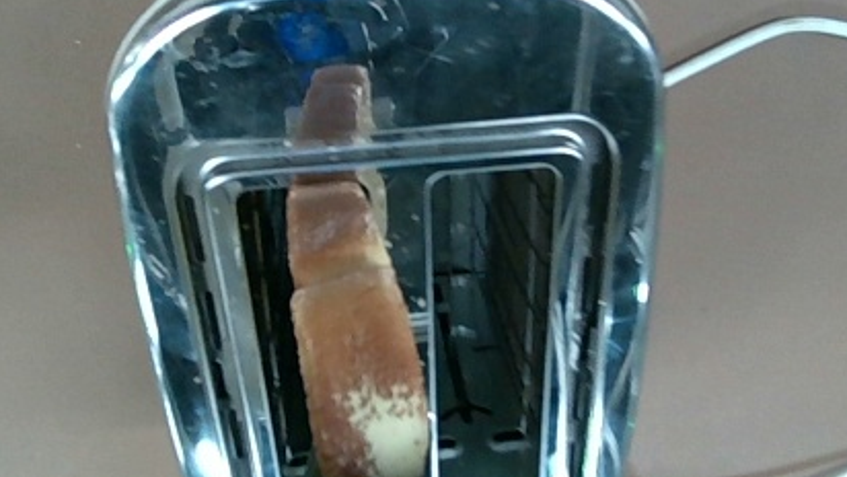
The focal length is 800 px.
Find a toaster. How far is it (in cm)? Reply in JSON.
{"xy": [510, 153], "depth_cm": 21.3}
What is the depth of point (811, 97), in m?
0.424
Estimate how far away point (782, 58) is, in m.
0.411
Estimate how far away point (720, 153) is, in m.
0.433
